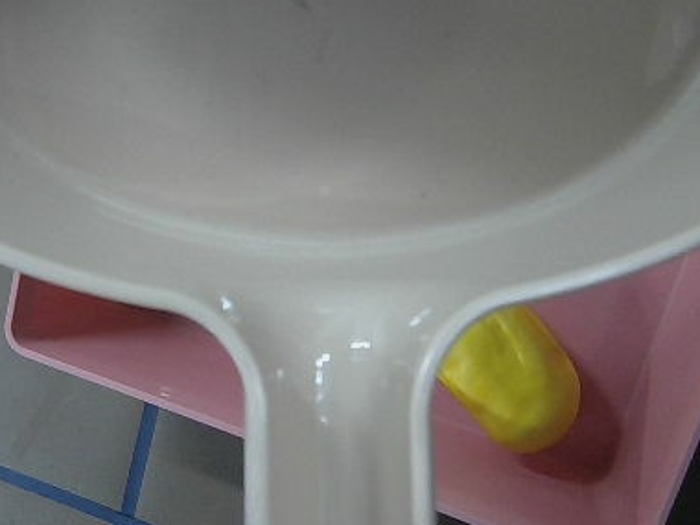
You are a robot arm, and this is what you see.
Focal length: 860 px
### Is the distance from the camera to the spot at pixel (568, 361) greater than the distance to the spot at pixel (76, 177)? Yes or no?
yes

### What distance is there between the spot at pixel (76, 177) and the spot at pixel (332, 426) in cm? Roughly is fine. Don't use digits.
eight centimetres

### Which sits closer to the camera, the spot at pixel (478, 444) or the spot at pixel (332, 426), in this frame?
the spot at pixel (332, 426)

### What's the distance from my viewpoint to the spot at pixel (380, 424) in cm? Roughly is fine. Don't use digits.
thirteen centimetres

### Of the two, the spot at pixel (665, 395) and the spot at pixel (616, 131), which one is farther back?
the spot at pixel (665, 395)

